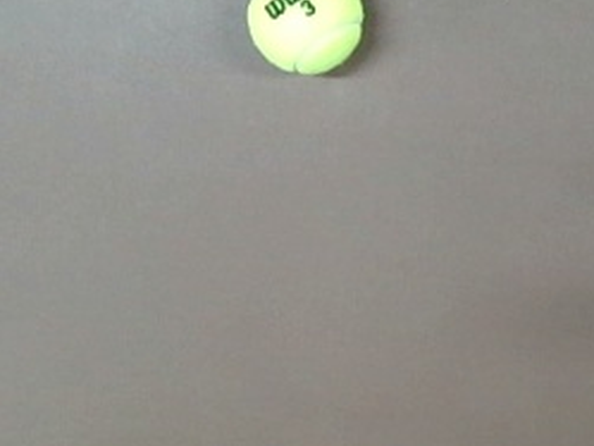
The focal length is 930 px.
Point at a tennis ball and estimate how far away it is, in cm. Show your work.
Location: (308, 5)
Endpoints: (249, 16), (363, 16)
Span in pixels = 363 − 249 = 114 px
True span ≈ 6.7 cm
Depth = focal length × true span ÷ span in pixels = 930 × 6.7 ÷ 114 = 54.7 cm
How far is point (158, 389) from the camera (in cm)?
64.6
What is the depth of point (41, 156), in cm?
61.9
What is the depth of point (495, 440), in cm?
63.5
